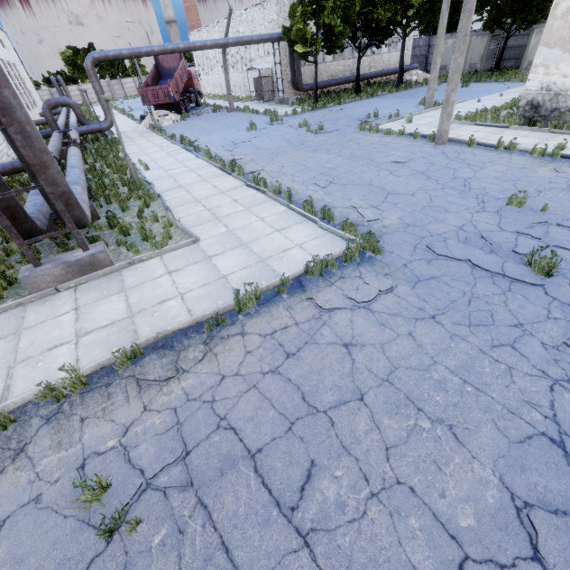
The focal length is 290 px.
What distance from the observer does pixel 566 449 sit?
10.5 feet

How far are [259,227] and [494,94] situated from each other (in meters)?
23.1

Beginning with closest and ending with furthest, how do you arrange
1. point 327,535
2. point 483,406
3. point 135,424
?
point 327,535 < point 483,406 < point 135,424

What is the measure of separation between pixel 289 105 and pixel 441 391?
30340mm

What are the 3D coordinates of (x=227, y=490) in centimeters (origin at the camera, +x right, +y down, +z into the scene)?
(-63, 227, 321)

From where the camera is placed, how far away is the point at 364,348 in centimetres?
453

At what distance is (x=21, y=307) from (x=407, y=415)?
26.1 feet

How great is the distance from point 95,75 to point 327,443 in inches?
1065

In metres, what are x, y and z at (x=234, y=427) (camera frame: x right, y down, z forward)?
(-0.66, 1.86, 3.79)

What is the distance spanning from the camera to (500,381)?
3873 millimetres

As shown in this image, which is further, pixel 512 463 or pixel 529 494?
pixel 512 463

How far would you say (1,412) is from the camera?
401 centimetres

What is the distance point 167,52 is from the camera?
21.5 meters

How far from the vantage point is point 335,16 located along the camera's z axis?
70.3 feet

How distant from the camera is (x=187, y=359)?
473cm

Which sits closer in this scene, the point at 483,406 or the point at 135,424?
the point at 483,406

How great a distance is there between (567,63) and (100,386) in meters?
18.7

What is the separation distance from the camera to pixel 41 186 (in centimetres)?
587

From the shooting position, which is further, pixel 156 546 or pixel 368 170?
pixel 368 170

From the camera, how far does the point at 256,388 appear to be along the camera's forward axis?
165 inches

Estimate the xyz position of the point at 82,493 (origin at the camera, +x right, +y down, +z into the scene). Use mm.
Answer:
(-2147, 2214, 3079)

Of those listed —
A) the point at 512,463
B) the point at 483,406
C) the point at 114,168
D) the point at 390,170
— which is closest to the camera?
the point at 512,463

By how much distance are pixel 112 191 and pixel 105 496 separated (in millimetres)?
11028
